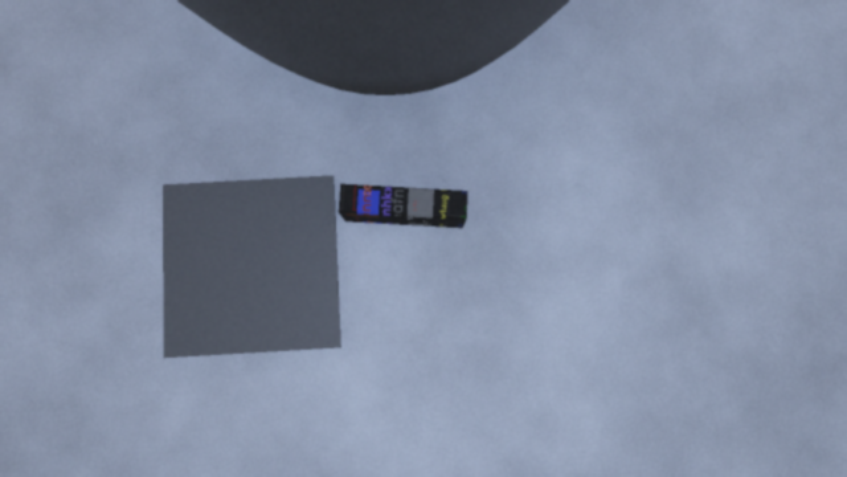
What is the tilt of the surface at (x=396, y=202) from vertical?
90°
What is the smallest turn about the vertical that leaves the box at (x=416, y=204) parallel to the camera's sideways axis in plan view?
3°
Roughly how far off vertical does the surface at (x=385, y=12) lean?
6°
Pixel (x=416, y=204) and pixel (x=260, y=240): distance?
7 cm
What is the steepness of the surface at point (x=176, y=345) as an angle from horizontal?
0°
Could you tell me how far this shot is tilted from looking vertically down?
7°
